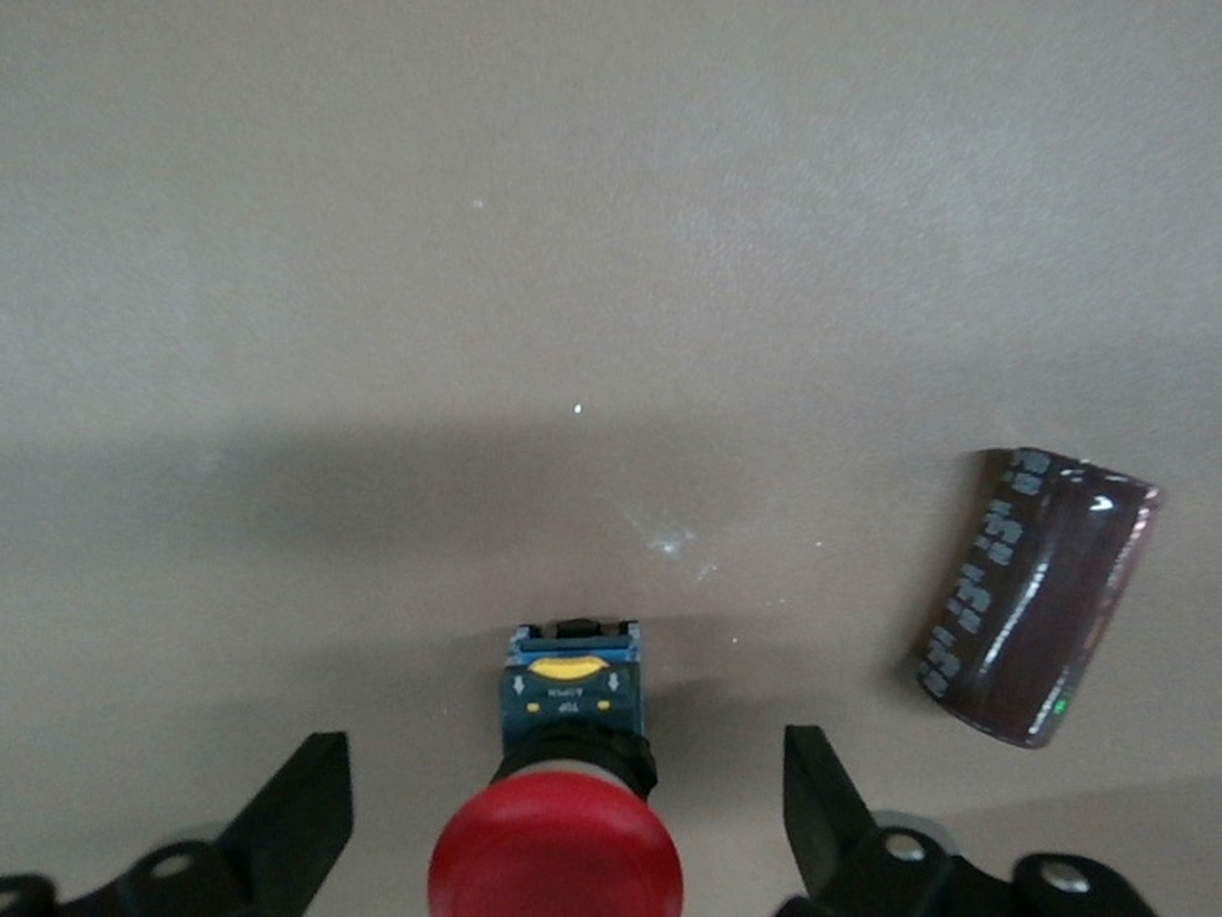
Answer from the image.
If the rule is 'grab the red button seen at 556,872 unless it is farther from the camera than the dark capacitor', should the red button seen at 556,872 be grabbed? yes
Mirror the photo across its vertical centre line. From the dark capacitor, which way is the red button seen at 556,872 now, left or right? right
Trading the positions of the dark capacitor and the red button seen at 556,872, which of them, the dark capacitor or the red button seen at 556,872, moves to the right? the red button
